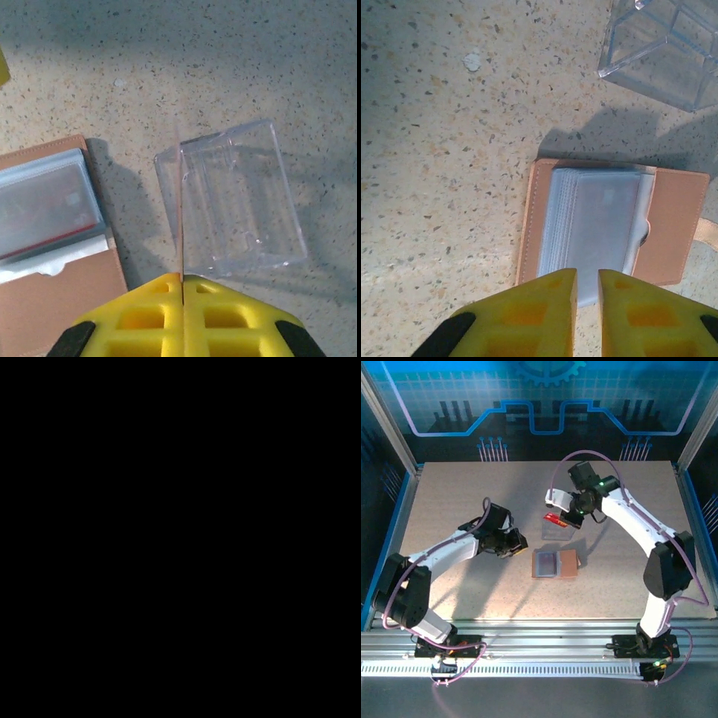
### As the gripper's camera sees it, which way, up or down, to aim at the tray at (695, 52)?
up

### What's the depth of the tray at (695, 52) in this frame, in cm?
22.4cm

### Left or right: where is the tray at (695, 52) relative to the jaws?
right

